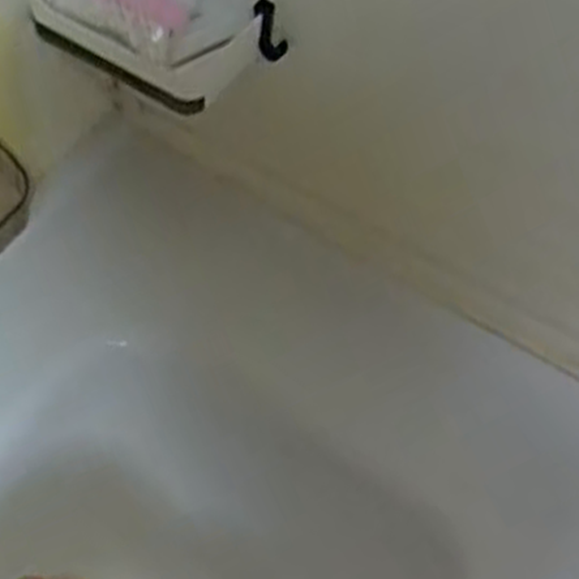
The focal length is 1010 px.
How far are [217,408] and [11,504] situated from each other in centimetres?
15.4

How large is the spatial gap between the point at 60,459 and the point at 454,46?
0.37m

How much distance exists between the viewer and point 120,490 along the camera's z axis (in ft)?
2.24

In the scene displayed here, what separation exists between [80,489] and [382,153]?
1.010 ft

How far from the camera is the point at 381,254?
0.73 meters

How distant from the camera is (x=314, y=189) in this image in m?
0.74

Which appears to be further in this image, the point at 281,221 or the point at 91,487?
the point at 281,221

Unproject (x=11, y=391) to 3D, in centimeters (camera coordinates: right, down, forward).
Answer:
(-18.9, 6.9, 67.0)

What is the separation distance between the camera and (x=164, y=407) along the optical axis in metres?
0.70

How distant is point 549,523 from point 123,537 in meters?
0.28

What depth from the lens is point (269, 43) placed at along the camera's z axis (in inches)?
25.26

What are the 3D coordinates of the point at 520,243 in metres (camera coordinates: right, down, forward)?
(0.147, -0.028, 0.682)

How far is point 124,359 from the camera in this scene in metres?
0.70

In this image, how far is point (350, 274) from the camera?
721 millimetres

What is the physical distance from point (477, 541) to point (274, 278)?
0.23 m

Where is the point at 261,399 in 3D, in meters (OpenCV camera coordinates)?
(-0.019, 0.075, 0.685)

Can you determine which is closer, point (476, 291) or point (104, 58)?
point (104, 58)

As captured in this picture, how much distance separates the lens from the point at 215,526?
68.7 cm

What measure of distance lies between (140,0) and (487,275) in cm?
28.7

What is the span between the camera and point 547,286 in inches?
27.06

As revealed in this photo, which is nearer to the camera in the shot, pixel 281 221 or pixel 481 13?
pixel 481 13
